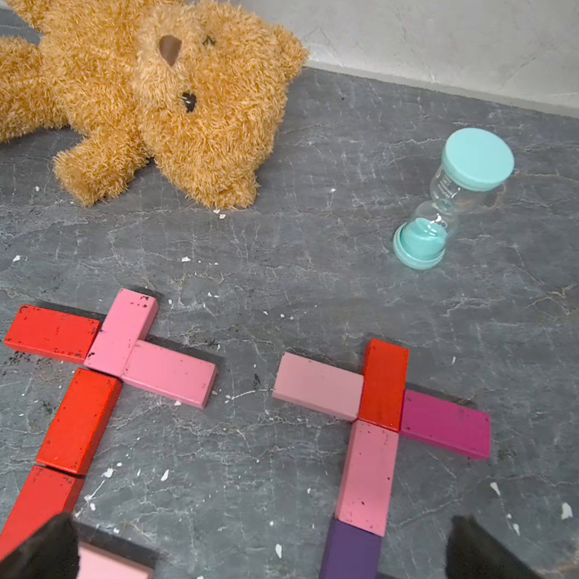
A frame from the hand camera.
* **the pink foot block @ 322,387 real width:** 3.1 centimetres
